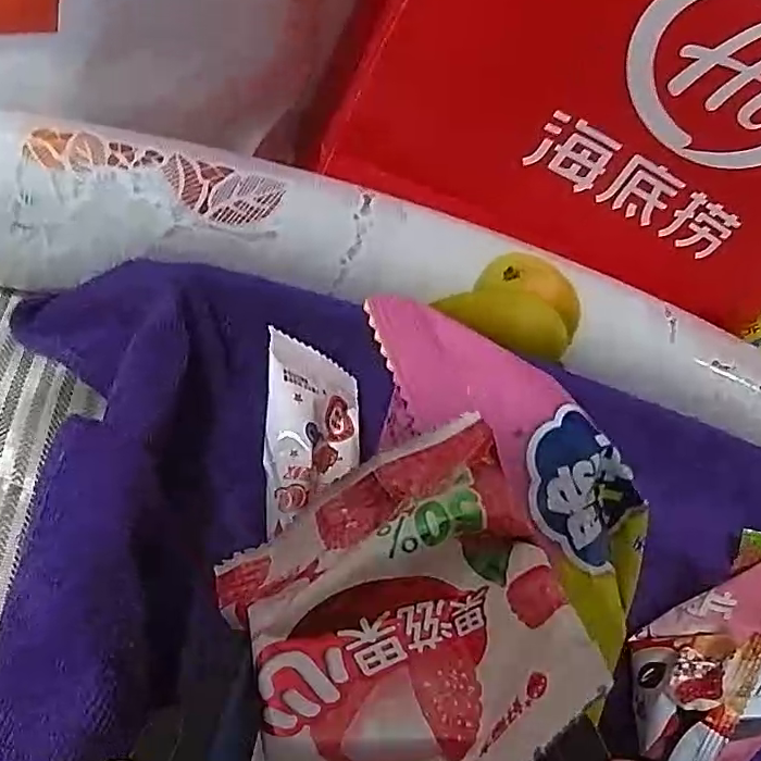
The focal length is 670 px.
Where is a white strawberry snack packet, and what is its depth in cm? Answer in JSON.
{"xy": [413, 661], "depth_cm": 10.2}
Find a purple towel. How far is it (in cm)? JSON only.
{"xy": [98, 552], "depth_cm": 13.1}
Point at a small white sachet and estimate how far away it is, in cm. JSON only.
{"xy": [304, 411], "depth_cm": 14.3}
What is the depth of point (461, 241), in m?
0.195
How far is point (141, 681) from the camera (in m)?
0.131
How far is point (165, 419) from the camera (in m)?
0.158
